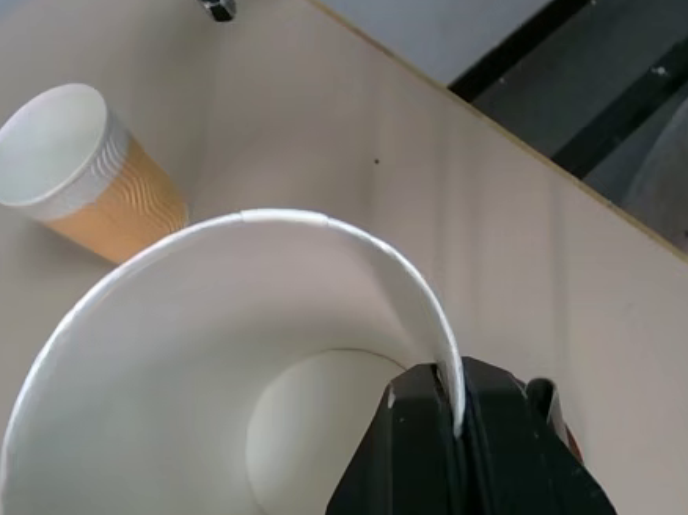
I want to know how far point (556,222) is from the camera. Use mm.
The depth is 284 millimeters.
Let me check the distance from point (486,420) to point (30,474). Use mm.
The distance is about 64 millimeters.
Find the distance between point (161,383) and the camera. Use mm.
Roughly 113 millimeters.
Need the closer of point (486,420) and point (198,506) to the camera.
Point (486,420), I think.
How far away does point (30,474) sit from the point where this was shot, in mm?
It's 87 millimeters away.
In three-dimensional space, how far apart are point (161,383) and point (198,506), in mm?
Best guess: 30 millimeters.
